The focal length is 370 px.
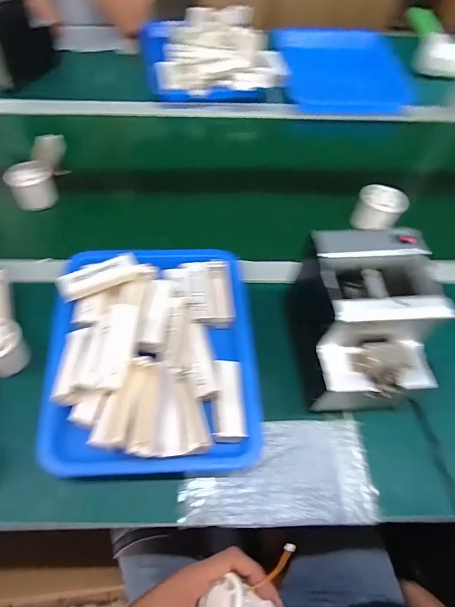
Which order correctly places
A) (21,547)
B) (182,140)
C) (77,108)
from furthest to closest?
(182,140), (77,108), (21,547)

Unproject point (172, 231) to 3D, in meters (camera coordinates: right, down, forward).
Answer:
(-0.163, -0.191, 1.072)

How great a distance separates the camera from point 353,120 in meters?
0.984

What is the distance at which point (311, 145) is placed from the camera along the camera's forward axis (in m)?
0.985

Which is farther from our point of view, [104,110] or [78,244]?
[78,244]

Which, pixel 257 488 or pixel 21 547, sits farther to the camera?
pixel 21 547

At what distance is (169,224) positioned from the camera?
3.500 feet

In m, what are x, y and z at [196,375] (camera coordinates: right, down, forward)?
(-0.042, 0.096, 0.467)

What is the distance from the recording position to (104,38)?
39.20 inches

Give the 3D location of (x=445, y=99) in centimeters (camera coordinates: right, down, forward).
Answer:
(49.5, -46.0, 102.3)

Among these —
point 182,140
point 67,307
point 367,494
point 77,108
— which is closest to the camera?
point 367,494

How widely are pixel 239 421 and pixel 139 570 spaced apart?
35.0 centimetres

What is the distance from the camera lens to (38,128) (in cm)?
95.9

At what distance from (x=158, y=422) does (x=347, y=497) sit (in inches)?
9.58

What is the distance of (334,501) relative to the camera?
1.406 feet

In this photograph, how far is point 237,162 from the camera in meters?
0.997

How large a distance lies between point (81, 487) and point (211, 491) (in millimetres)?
277

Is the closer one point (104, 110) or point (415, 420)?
point (415, 420)

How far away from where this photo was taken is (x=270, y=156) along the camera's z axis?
0.985m

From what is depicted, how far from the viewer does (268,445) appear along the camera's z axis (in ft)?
1.500

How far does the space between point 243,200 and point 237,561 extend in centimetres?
86.1

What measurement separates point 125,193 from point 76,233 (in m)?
0.176

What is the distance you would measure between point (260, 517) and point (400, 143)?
937mm
